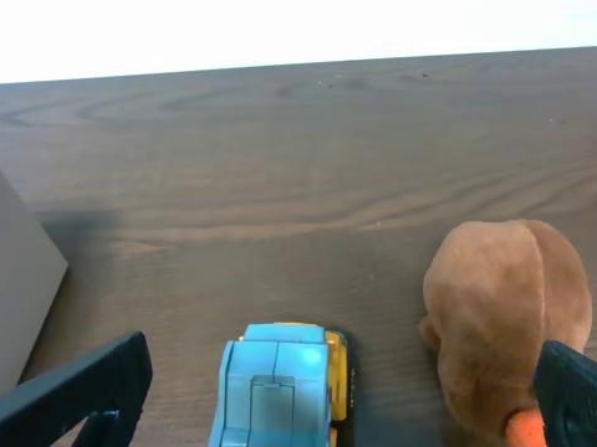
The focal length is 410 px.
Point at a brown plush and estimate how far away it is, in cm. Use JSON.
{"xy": [511, 316], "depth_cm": 18.1}
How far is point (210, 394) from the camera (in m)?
0.232
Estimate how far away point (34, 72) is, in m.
0.538
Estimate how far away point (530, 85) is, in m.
0.517
